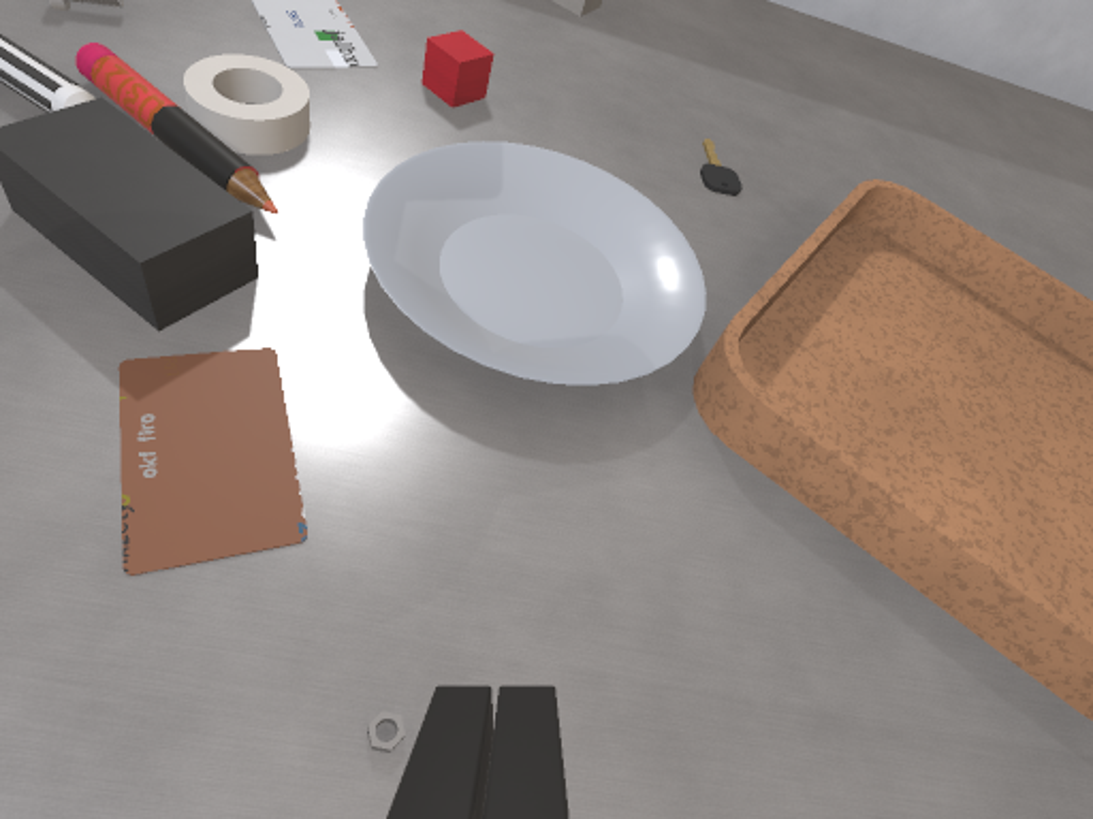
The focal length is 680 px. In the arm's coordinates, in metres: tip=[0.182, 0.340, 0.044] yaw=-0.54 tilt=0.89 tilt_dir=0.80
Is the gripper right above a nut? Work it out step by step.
Nut: pixel (385, 719)
Going straight down, the gripper lands at: (422, 806)
Offset right in the image ≈ -0.014 m
Offset up in the image ≈ 0.022 m
Image right, in the arm's axes = (cos(yaw), sin(yaw)) = (cos(-0.54), sin(-0.54)) = (0.858, -0.514)
Image up, in the arm's axes = (-sin(yaw), cos(yaw)) = (0.514, 0.858)
Move = offset right × image right + offset up × image up = -0.014 × (0.858, -0.514) + 0.022 × (0.514, 0.858) = (-0.001, 0.026) m
Target = tip + move = (0.182, 0.340) + (-0.001, 0.026) = (0.181, 0.366) m
Length of the move = √((-0.001)² + 0.026²) = 0.026 m
Lined up (within 0.02 m)? 0.026 ≥ 0.02, so no
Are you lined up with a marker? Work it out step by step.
Marker: pixel (171, 124)
Going straight down, the gripper lands at: (422, 806)
Offset right in the image ≈ -0.145 m
Offset up in the image ≈ 0.264 m
Image right, in the arm's axes = (cos(yaw), sin(yaw)) = (cos(-0.54), sin(-0.54)) = (0.858, -0.514)
Image up, in the arm's axes = (-sin(yaw), cos(yaw)) = (0.514, 0.858)
Move = offset right × image right + offset up × image up = -0.145 × (0.858, -0.514) + 0.264 × (0.514, 0.858) = (0.011, 0.301) m
Target = tip + move = (0.182, 0.340) + (0.011, 0.301) = (0.193, 0.641) m
Length of the move = √(0.011² + 0.301²) = 0.301 m
Lined up (within 0.02 m)? 0.301 ≥ 0.02, so no
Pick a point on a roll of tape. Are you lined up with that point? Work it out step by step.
Roll of tape: pixel (248, 86)
Going straight down, the gripper lands at: (422, 806)
Offset right in the image ≈ -0.127 m
Offset up in the image ≈ 0.320 m
Image right, in the arm's axes = (cos(yaw), sin(yaw)) = (cos(-0.54), sin(-0.54)) = (0.858, -0.514)
Image up, in the arm's axes = (-sin(yaw), cos(yaw)) = (0.514, 0.858)
Move = offset right × image right + offset up × image up = -0.127 × (0.858, -0.514) + 0.320 × (0.514, 0.858) = (0.056, 0.340) m
Target = tip + move = (0.182, 0.340) + (0.056, 0.340) = (0.238, 0.680) m
Length of the move = √(0.056² + 0.340²) = 0.345 m
Lined up (within 0.02 m)? 0.345 ≥ 0.02, so no
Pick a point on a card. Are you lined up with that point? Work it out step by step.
Card: pixel (206, 459)
Going straight down, the gripper lands at: (422, 806)
Offset right in the image ≈ -0.086 m
Offset up in the image ≈ 0.102 m
Image right, in the arm's axes = (cos(yaw), sin(yaw)) = (cos(-0.54), sin(-0.54)) = (0.858, -0.514)
Image up, in the arm's axes = (-sin(yaw), cos(yaw)) = (0.514, 0.858)
Move = offset right × image right + offset up × image up = -0.086 × (0.858, -0.514) + 0.102 × (0.514, 0.858) = (-0.021, 0.132) m
Target = tip + move = (0.182, 0.340) + (-0.021, 0.132) = (0.161, 0.472) m
Length of the move = √((-0.021)² + 0.132²) = 0.134 m
Lined up (within 0.02 m)? 0.134 ≥ 0.02, so no
